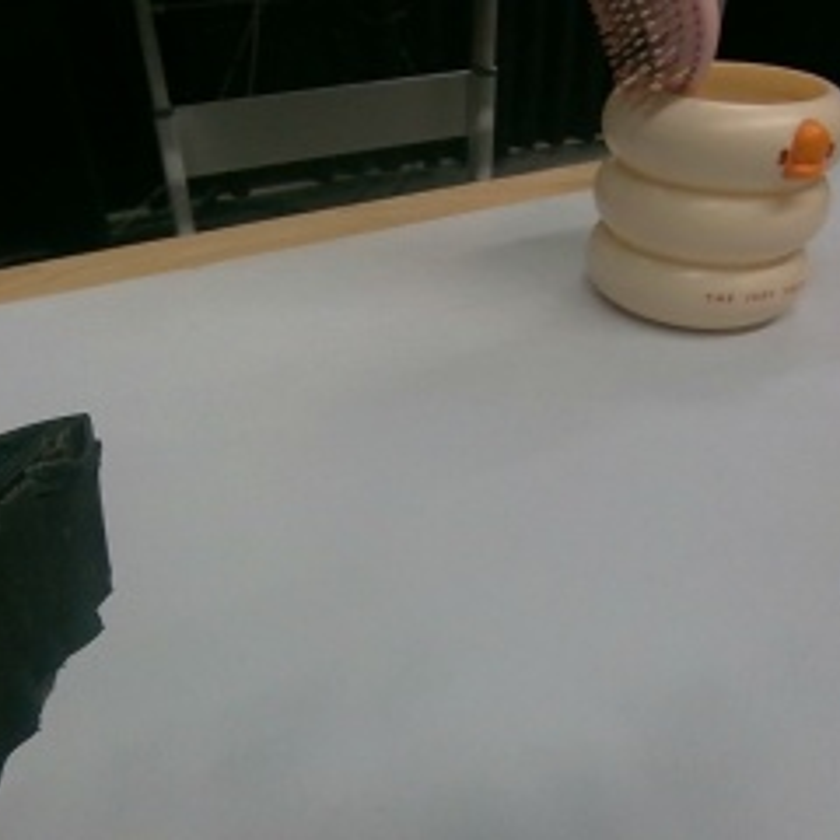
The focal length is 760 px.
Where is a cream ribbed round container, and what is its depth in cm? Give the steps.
Pixel: (729, 148)
Edge pixels: (595, 181), (828, 208)
Size in the image = √((828 − 595)² + (208 − 181)²) = 235 px
Actual size ≈ 9.9 cm
Depth = focal length × actual size ÷ size in the image = 760 × 9.9 ÷ 235 = 32.0 cm
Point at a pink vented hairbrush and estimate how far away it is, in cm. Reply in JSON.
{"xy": [666, 54], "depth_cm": 29.0}
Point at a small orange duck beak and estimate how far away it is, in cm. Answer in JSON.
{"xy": [810, 148], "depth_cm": 29.2}
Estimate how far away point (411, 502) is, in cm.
25.9
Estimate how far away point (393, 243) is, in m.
0.44
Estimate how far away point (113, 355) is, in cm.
34.0
